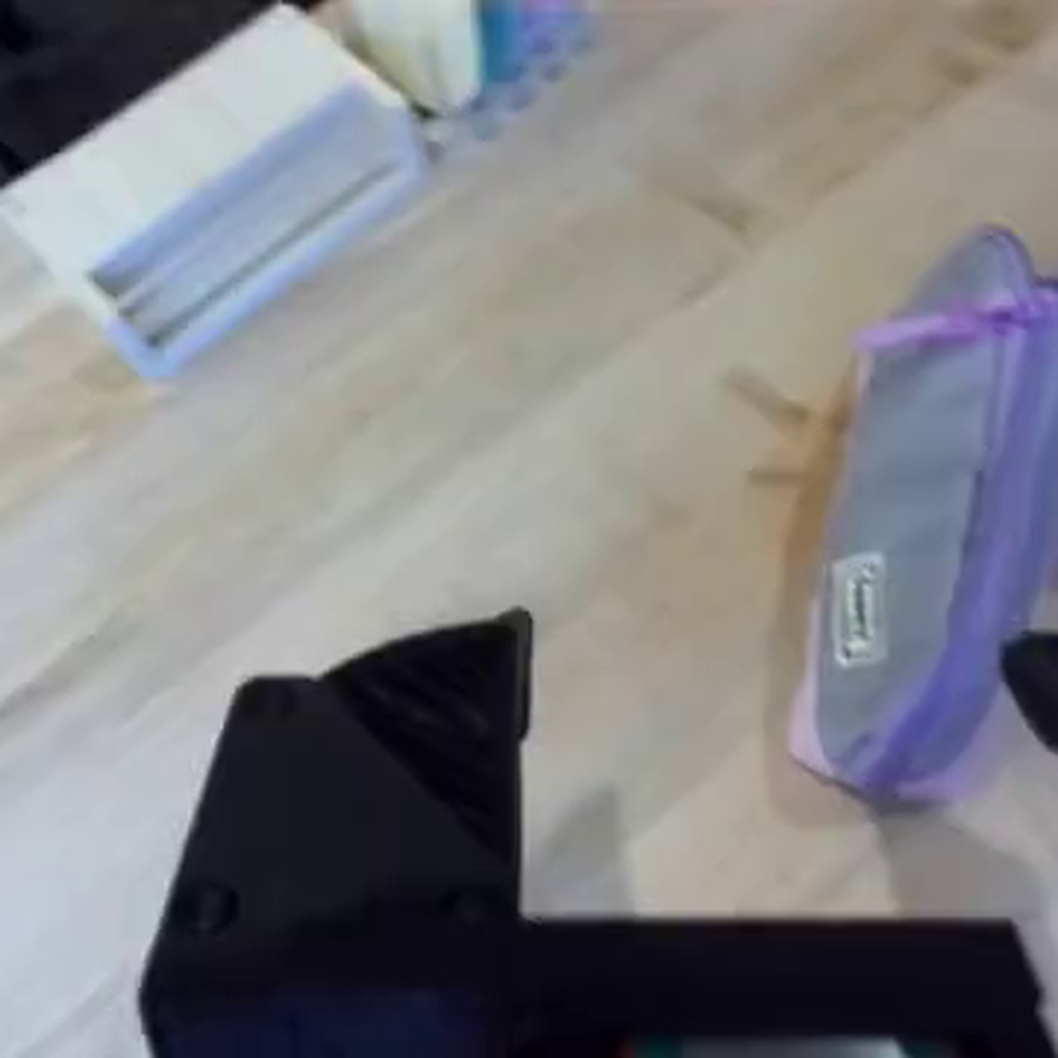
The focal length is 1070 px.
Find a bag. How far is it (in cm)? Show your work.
Position in the image: (947, 527)
Edges: (896, 798), (1001, 232)
Size in pixels = √((1001 − 896)² + (798 − 232)²) = 576 px
Physical size ≈ 21.3 cm
Distance from the camera = focal length × physical size ÷ size in pixels = 1070 × 21.3 ÷ 576 = 39.6 cm
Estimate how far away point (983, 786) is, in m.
0.408
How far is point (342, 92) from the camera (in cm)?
52.8
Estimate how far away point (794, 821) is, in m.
0.412
